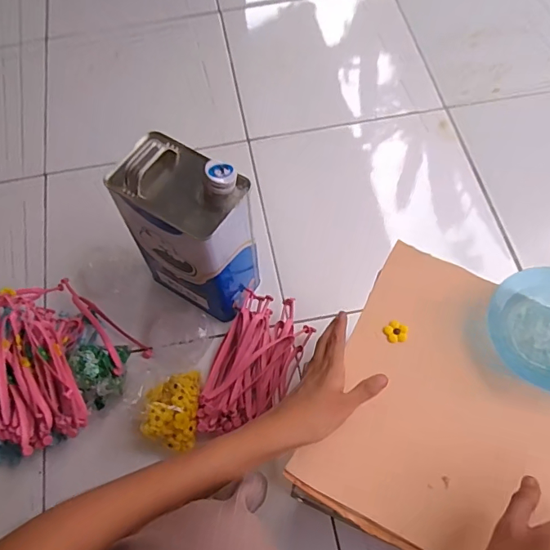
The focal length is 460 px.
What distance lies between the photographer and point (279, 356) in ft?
2.22

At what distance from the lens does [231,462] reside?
1.081ft

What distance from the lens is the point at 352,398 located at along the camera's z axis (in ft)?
1.24

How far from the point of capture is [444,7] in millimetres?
1158

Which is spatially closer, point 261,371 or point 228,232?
point 228,232

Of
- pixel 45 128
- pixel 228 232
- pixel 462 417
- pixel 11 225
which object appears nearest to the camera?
pixel 462 417

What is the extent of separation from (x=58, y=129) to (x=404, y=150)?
0.68m

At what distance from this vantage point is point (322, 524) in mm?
578

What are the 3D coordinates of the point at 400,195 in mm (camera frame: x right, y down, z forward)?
(252, -152, 956)

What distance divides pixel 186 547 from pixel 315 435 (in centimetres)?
15.3

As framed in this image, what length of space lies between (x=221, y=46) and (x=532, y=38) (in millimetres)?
637

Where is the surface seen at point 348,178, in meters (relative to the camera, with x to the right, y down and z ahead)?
(0.152, -0.191, 0.983)

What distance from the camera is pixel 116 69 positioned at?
40.07 inches

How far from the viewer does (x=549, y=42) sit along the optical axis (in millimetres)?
1009

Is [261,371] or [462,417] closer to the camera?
[462,417]

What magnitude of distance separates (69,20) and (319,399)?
1.10m

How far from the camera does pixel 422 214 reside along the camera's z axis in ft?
3.08

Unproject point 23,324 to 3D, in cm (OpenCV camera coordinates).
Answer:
(-35.6, 7.4, 63.0)

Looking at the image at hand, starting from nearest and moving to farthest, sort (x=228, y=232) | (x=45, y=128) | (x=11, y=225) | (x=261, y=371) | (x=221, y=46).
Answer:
(x=228, y=232), (x=261, y=371), (x=11, y=225), (x=45, y=128), (x=221, y=46)

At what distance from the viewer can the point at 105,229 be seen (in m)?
0.84

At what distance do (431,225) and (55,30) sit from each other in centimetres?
91.4

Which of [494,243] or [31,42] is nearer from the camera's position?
[494,243]

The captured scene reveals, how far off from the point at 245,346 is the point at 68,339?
27.6 centimetres
